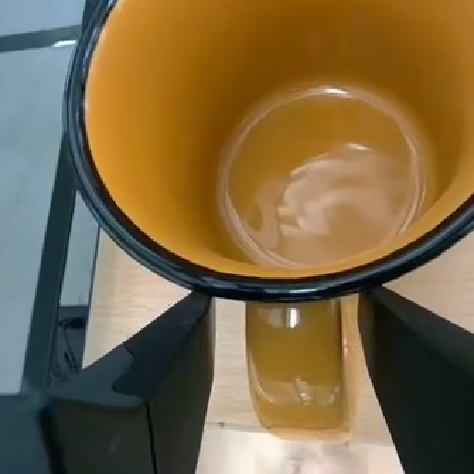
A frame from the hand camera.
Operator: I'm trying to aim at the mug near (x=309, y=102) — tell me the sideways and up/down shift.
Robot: 1.1 cm to the right and 4.2 cm up
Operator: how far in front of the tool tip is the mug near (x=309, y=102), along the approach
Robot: ~5.3 cm
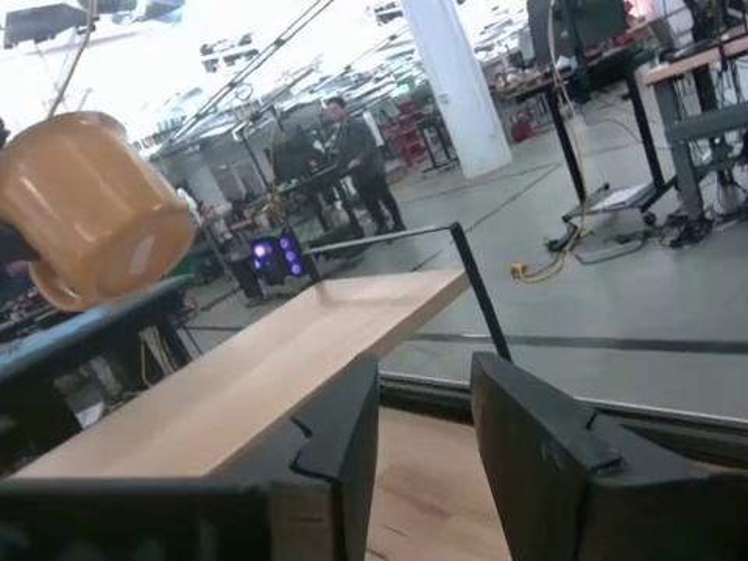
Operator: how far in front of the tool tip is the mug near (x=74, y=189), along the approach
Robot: ~24.6 cm
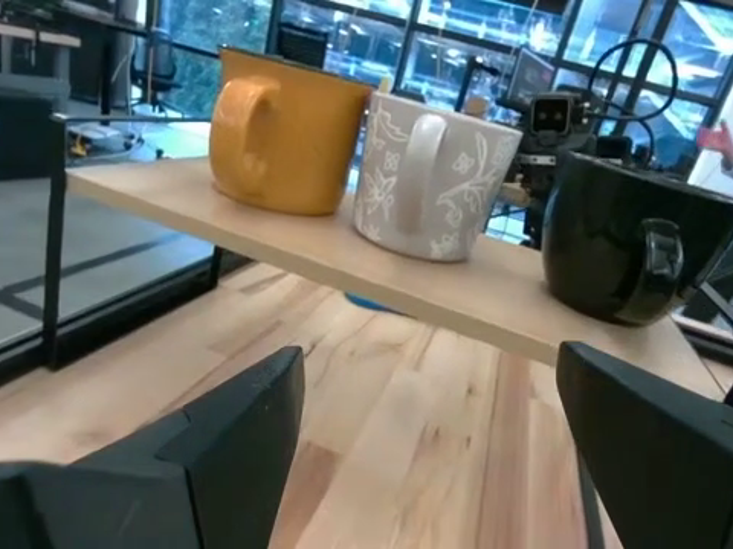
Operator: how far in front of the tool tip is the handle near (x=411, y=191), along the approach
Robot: ~16.6 cm
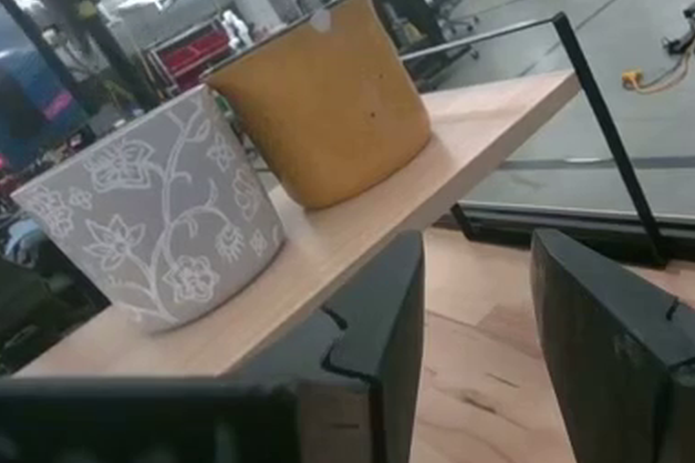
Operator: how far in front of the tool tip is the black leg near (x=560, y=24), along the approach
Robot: ~24.3 cm
